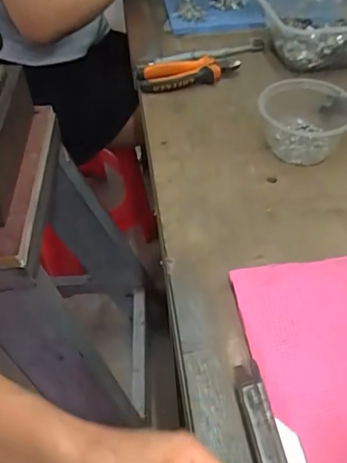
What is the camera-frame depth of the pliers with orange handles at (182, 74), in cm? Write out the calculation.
Edge pixels: (137, 80), (240, 65)
Physical size across the line of sight ≈ 15.4 cm
Size in the image = √((240 - 137)² + (80 - 65)²) = 104 px
Focal length ≈ 480 px
Depth = focal length × physical size / size in the image = 480 × 15.4 / 104 = 71.1 cm
